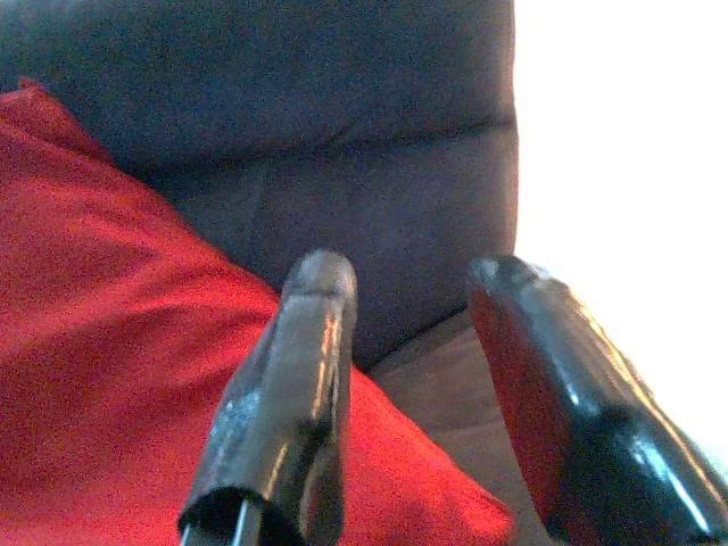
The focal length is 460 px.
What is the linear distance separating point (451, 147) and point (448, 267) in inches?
4.90

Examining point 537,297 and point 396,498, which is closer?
point 537,297

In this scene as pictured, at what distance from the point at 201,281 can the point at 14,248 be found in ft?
0.582

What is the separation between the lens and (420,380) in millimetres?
440

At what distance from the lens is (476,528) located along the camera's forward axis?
0.942ft

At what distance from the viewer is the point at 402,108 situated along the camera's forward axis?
0.450 m

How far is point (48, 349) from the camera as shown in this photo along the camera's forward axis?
1.269ft

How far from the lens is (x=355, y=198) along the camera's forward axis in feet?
1.544

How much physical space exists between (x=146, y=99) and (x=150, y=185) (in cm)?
9.2

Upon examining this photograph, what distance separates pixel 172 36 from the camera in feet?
1.407

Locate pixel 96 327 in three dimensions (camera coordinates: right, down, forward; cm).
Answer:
(-22.4, 4.9, 38.1)

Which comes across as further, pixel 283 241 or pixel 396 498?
pixel 283 241

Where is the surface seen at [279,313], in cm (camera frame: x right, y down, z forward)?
(-1.3, 0.7, 7.1)

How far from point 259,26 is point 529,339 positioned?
1.450 feet

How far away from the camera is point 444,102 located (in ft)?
1.485

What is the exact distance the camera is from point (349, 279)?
0.278ft

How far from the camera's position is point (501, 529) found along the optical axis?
29.1 cm

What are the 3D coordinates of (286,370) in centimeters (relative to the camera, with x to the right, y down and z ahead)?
(-1.0, 1.4, 6.1)

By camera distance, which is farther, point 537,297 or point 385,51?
point 385,51

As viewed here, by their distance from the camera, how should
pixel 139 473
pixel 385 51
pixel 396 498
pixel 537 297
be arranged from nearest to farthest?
pixel 537 297
pixel 396 498
pixel 139 473
pixel 385 51

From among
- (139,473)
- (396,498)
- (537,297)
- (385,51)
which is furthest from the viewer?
(385,51)

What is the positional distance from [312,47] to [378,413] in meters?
0.332

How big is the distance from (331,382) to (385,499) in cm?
26.5
